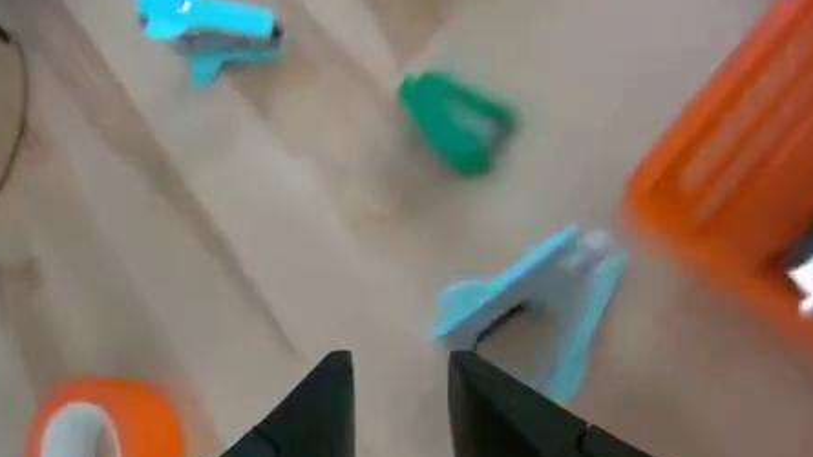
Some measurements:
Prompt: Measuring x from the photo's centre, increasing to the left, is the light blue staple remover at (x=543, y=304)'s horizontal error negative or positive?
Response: Negative

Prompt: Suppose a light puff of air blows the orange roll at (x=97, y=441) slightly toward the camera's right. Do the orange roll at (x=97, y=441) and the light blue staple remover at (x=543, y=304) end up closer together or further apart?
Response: Closer together

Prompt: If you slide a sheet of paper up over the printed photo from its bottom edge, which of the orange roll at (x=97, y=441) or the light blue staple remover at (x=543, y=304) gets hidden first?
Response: The orange roll

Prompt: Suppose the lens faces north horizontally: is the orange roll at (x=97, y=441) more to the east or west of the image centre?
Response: West

